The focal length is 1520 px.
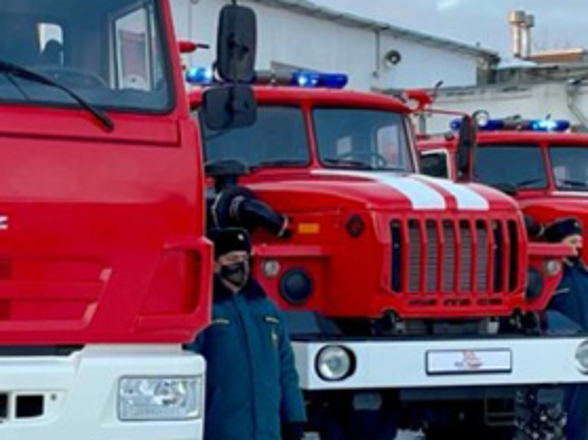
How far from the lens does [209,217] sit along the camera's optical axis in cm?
809

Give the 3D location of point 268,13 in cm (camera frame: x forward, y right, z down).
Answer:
(2588, -43, -350)

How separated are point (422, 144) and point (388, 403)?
3856 millimetres

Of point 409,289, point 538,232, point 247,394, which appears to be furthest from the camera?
point 538,232

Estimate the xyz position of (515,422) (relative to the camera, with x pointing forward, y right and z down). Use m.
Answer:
(8.34, 1.20, 1.10)

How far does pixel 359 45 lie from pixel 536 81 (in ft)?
11.4

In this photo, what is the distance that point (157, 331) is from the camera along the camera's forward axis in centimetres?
520

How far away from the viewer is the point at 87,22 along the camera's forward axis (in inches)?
216

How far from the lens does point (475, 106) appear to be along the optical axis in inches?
1180

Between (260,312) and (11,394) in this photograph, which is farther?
(260,312)

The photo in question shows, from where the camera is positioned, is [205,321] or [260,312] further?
[260,312]

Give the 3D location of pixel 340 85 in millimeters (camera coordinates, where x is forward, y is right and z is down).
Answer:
(9611, 289, -846)

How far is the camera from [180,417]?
5.20 m

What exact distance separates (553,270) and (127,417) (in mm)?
4512

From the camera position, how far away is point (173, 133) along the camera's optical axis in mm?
5369

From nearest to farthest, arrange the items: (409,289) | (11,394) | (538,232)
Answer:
(11,394)
(409,289)
(538,232)

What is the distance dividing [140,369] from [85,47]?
1193 millimetres

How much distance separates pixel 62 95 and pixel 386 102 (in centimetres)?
456

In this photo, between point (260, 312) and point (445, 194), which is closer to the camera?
point (260, 312)

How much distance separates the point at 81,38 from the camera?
5439mm

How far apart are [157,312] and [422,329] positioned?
3325 mm

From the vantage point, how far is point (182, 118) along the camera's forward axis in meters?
5.42

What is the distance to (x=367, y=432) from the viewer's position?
8.09 meters
